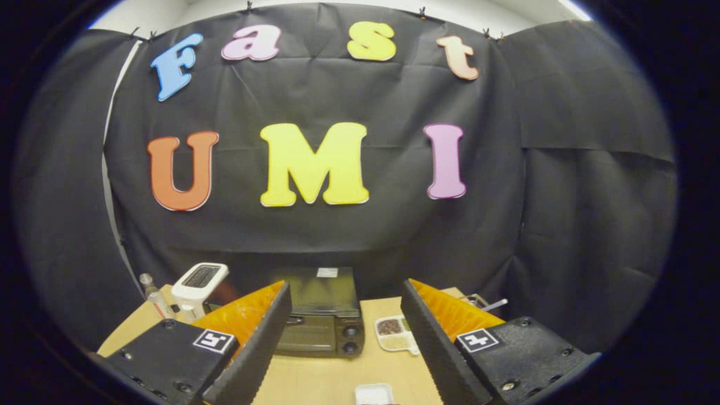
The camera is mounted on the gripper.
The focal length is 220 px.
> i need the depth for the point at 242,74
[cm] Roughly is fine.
About 57 cm.
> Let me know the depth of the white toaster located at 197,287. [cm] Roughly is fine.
Estimated at 42 cm.
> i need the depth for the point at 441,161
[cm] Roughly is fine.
The point at 441,161 sits about 72 cm away.
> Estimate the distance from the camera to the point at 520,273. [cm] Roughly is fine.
Estimated at 76 cm.
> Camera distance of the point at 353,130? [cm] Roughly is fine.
Depth: 69 cm.
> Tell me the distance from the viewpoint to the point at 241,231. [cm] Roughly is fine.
65 cm.
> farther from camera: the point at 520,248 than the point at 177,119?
yes
